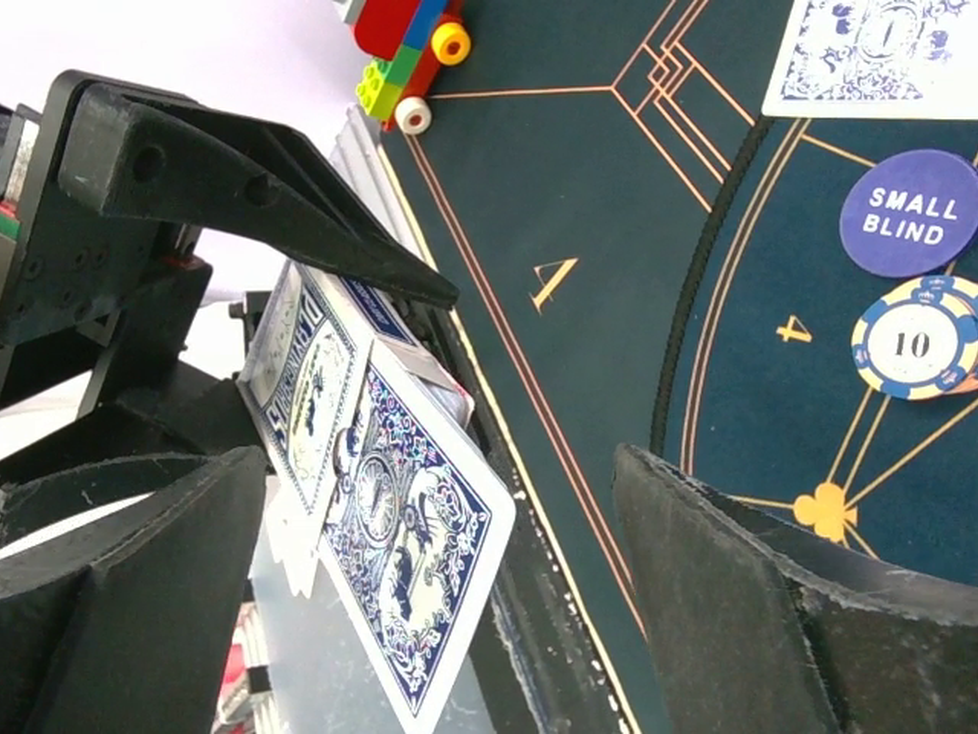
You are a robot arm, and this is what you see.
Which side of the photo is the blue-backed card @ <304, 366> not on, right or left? right
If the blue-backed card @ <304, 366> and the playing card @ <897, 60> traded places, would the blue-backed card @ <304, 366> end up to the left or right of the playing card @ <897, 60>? right
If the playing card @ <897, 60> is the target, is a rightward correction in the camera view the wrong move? no
